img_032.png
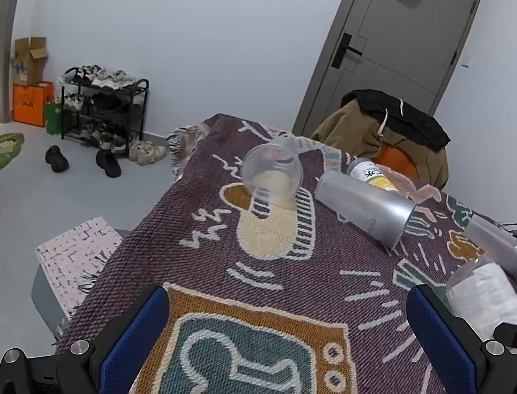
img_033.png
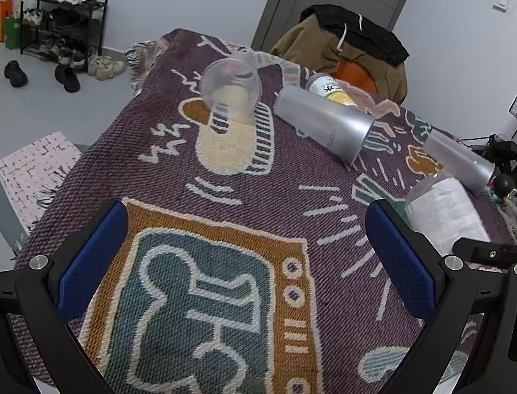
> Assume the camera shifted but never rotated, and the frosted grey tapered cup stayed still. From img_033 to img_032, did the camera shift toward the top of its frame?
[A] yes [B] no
A
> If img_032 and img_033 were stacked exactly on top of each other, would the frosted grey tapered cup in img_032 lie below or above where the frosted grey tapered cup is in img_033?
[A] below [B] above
A
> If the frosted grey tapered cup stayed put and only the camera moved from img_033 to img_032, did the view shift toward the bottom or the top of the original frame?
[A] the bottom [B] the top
B
